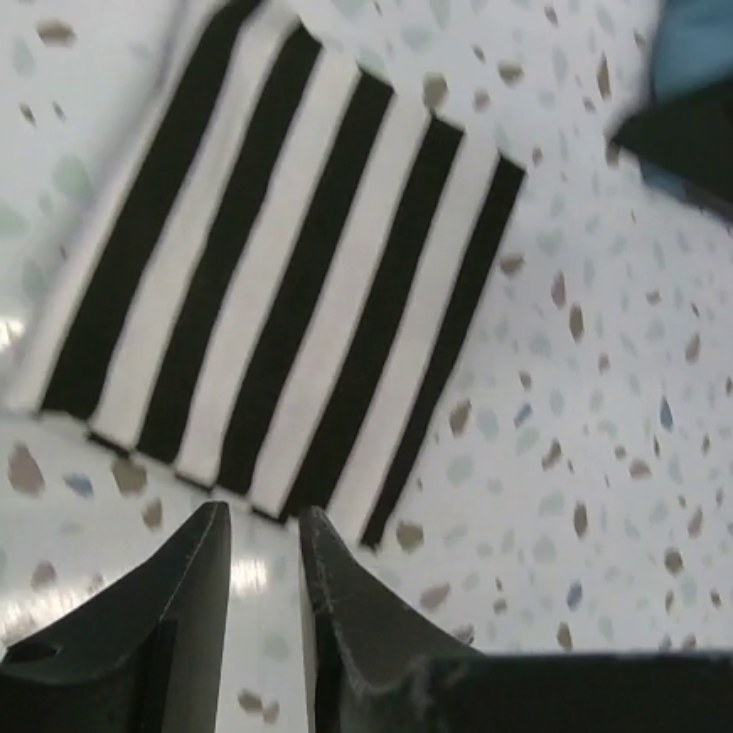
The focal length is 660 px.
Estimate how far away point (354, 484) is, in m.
0.291
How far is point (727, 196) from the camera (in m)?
0.187
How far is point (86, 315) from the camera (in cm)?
23.6
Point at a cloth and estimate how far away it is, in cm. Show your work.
Pixel: (256, 319)
Endpoints: (188, 478), (362, 72)
Size in pixels = sqrt((362 - 188)**2 + (478 - 72)**2) = 442 px
Actual size ~ 19.7 cm
Distance from the camera = focal length * actual size / size in pixels = 660 * 19.7 / 442 = 29.4 cm
